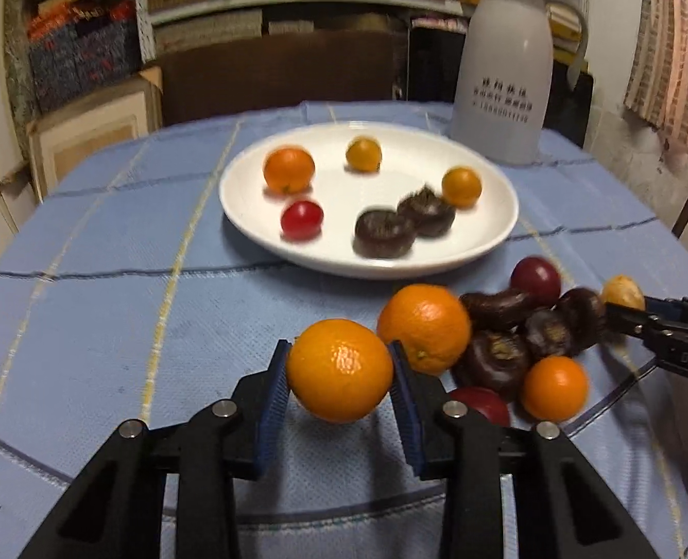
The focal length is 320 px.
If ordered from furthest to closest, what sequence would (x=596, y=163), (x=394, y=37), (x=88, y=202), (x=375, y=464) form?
(x=394, y=37) → (x=596, y=163) → (x=88, y=202) → (x=375, y=464)

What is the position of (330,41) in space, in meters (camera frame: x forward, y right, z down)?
(0.858, -0.043, -0.808)

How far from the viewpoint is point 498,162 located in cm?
38.0

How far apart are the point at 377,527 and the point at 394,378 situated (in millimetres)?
74

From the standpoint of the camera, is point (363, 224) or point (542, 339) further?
point (363, 224)

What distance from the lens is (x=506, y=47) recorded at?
0.906 feet

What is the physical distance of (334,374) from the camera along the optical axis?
0.317 ft

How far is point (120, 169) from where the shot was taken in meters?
0.361

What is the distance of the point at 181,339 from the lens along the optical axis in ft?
0.570

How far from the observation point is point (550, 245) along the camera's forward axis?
0.825ft

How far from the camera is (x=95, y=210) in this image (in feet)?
0.920

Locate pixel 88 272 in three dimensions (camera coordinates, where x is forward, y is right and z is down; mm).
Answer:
(211, -223, -5)

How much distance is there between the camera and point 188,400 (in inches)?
5.77

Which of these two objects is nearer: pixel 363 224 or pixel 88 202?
pixel 363 224

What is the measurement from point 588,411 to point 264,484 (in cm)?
18.7

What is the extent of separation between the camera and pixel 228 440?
0.068 meters

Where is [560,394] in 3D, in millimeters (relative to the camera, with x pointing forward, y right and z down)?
(122, 107, 57)

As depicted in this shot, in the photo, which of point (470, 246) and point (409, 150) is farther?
point (409, 150)

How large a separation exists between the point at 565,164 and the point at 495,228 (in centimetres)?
33.3

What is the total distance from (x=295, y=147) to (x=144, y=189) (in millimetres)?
202

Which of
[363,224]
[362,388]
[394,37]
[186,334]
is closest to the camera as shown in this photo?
[362,388]

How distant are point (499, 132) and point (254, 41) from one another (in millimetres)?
903

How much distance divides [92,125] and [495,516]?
4.328ft
